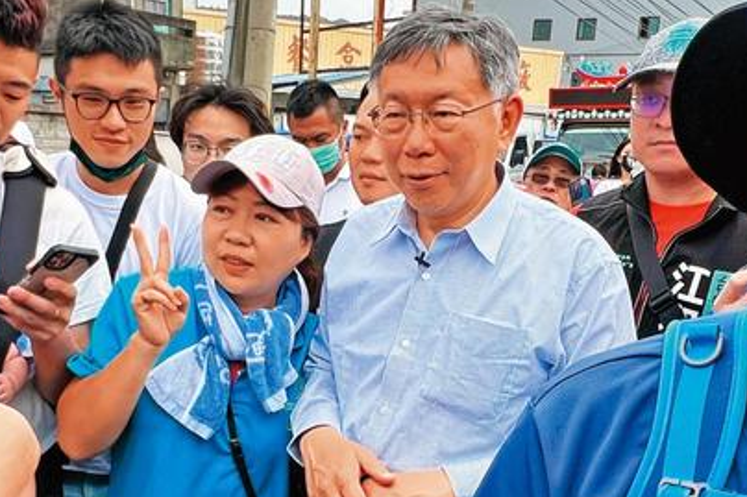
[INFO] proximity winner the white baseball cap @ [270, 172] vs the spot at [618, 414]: spot at [618, 414]
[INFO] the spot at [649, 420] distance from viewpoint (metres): 0.74
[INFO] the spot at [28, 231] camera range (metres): 1.34
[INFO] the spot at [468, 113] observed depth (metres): 1.25
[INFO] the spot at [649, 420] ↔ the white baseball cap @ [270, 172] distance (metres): 0.72
